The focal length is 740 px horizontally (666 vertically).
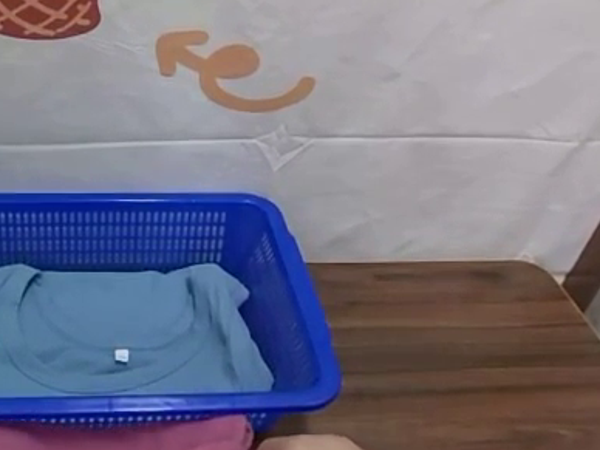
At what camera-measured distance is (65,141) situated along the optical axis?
0.653 m

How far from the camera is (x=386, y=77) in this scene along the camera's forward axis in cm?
70.2

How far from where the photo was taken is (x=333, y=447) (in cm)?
46.1

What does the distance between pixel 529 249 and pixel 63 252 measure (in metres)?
0.516

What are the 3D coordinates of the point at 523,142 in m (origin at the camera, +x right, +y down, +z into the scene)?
(0.212, -0.091, 0.795)

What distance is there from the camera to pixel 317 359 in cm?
58.7

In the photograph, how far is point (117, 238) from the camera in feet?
2.404

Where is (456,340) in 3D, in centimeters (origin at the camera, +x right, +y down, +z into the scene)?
(14.8, 12.7, 79.7)

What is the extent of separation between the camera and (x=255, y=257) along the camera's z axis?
72.6 cm

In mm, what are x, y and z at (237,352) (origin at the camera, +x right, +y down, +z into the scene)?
(-54, 121, 644)

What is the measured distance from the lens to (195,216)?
29.59 inches

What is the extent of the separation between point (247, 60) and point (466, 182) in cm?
28.7

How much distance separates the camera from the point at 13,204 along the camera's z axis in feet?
2.261

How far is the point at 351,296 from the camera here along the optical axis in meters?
0.829
